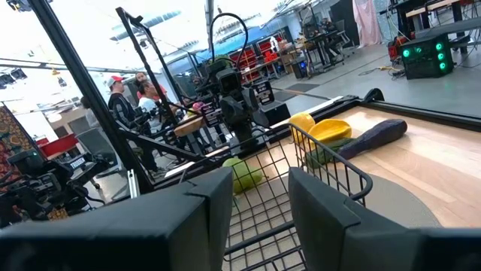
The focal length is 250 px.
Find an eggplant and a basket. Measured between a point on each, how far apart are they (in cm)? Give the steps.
Eggplant: pixel (388, 131), depth ≈ 47.6 cm
Basket: pixel (266, 198), depth ≈ 48.0 cm
Offset across the image ≈ 27.2 cm
Depth offset = 48.0 - 47.6 = 0.4 cm
Straight-line distance = sqrt(offset across the image^2 + depth offset^2) = sqrt(27.2^2 + 0.4^2) = 27.2 cm
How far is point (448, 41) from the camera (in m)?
2.65
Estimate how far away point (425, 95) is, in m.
2.44
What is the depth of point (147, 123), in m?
2.07
